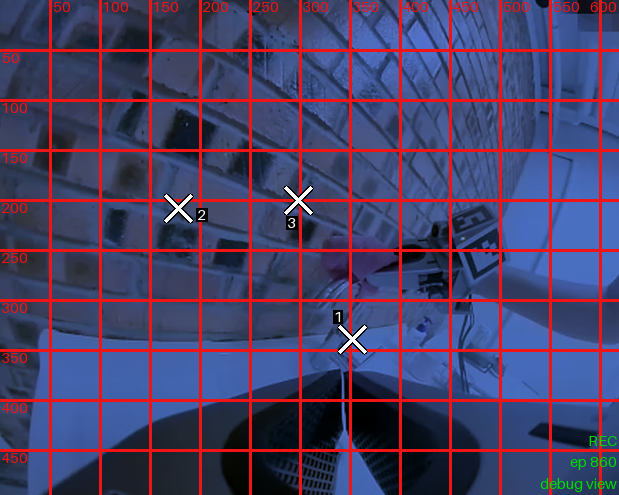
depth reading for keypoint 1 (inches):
21.7
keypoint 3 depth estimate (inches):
12.2
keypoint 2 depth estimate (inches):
9.2
